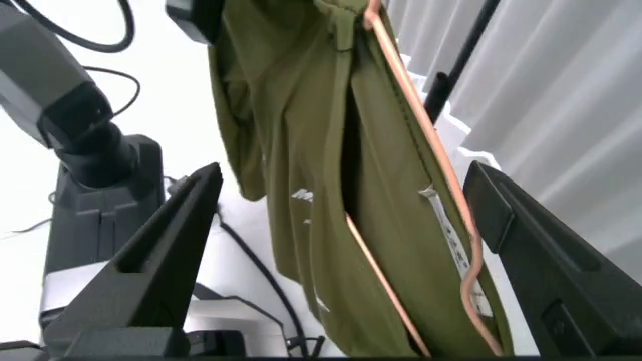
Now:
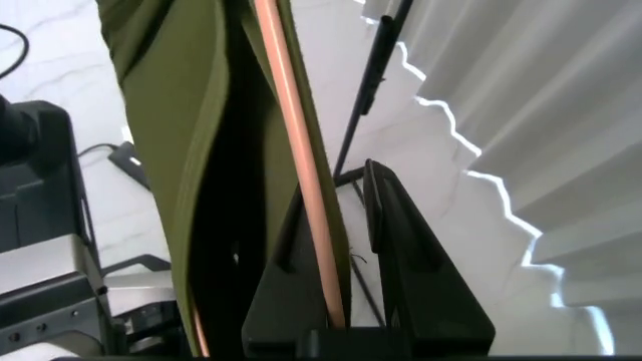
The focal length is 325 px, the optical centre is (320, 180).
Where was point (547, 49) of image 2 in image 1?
[600, 106]
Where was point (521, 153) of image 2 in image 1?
[575, 209]
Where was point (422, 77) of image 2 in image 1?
[467, 130]
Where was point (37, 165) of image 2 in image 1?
[135, 189]
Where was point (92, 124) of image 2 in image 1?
hidden
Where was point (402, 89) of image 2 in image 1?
[447, 141]
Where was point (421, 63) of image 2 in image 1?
[465, 116]
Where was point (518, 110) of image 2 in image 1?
[570, 165]
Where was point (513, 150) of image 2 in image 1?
[566, 205]
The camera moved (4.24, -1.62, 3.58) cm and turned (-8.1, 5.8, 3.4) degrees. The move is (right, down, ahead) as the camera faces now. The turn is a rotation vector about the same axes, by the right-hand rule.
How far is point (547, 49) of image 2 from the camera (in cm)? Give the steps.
Match in image 1: (600, 106)
Lens distortion: small
With the camera's turn undone = (600, 106) rotated by (8.1, -5.8, -3.4) degrees = (552, 48)
Parallax in x = 552 − 547 = 5 px, too small to triangulate
Depth ≈ 96.3 cm
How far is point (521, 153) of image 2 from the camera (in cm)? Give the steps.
Match in image 1: (575, 209)
Lens distortion: small
With the camera's turn undone = (575, 209) rotated by (8.1, -5.8, -3.4) degrees = (526, 149)
Parallax in x = 526 − 521 = 5 px, too small to triangulate
Depth ≈ 116.5 cm
